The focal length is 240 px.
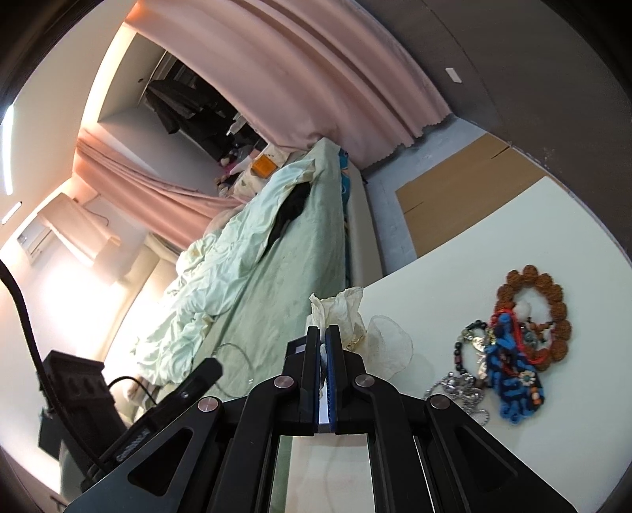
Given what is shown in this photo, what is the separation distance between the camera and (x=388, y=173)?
1.454 m

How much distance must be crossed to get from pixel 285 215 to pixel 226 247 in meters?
0.581

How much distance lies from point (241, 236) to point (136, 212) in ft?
5.430

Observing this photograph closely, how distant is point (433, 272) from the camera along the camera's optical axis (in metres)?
0.277

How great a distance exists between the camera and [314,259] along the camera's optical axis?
0.562 m

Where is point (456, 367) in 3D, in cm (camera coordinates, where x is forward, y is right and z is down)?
(19.0, 12.9, 9.0)

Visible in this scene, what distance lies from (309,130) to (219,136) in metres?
1.054

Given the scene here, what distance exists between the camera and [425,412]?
0.206 ft

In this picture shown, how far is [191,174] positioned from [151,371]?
1.821m

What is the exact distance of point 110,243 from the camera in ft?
5.615

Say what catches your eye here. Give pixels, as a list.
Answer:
- white table (553, 434)

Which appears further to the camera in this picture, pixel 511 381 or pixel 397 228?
pixel 397 228

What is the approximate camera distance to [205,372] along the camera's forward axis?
0.160 metres

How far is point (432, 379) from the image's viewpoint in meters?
0.204

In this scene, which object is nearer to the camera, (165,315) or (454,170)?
(454,170)

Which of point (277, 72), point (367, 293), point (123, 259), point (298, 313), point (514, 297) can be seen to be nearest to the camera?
point (514, 297)

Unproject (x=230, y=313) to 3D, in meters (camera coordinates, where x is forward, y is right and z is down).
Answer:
(0.718, -0.279, 0.130)

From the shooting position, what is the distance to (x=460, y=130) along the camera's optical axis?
1107 mm
